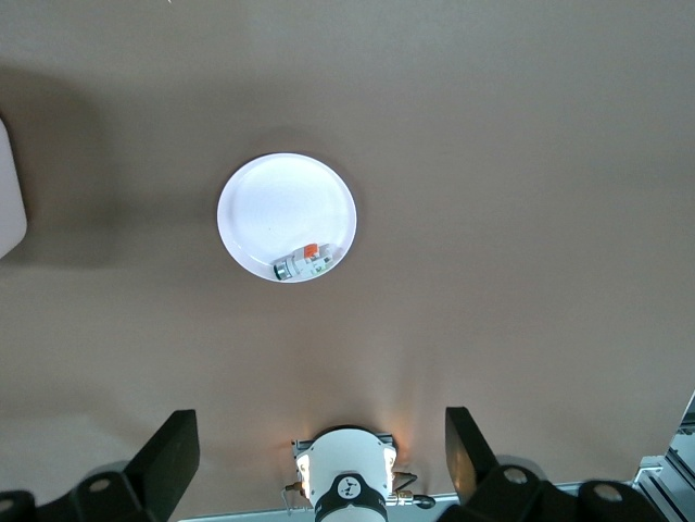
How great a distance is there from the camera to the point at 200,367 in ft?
2.242

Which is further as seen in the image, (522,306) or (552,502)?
(522,306)

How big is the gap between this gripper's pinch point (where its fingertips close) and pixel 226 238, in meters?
0.444

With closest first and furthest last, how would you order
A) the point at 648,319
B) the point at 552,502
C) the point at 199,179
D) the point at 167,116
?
1. the point at 552,502
2. the point at 167,116
3. the point at 199,179
4. the point at 648,319

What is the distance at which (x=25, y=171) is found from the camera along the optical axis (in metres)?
0.525

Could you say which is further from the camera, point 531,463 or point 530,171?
point 531,463

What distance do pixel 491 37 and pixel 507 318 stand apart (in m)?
0.414

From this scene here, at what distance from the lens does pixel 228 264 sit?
60.5cm

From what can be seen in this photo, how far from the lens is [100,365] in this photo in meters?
0.669

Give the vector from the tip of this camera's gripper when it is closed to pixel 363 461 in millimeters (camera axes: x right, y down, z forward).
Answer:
(34, 284, 561)

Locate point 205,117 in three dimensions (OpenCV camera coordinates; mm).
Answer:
(-177, -178, 514)

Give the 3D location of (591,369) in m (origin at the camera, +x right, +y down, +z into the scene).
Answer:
(0.435, 0.192, 0.751)

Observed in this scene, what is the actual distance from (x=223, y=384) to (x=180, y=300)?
171 mm

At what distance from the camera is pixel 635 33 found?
506 mm

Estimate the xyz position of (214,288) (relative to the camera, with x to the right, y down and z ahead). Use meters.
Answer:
(-0.200, 0.038, 0.621)

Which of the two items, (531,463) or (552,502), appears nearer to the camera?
(552,502)

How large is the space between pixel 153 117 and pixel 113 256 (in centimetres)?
20.6

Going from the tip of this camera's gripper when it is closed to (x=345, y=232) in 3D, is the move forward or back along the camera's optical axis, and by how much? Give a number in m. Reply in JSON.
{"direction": "forward", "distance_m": 0.422}

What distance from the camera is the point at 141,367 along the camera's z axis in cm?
67.6

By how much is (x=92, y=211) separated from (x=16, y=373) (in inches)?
12.86

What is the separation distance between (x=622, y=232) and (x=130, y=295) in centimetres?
74.0

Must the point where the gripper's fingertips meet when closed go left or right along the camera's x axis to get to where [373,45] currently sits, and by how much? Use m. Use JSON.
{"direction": "right", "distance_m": 0.038}

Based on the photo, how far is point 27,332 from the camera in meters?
0.631

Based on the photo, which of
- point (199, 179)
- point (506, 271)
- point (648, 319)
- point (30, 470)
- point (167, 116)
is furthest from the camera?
point (30, 470)

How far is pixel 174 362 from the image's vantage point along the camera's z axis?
0.676 m

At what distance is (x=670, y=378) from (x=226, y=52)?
92.0cm

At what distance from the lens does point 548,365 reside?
739 millimetres
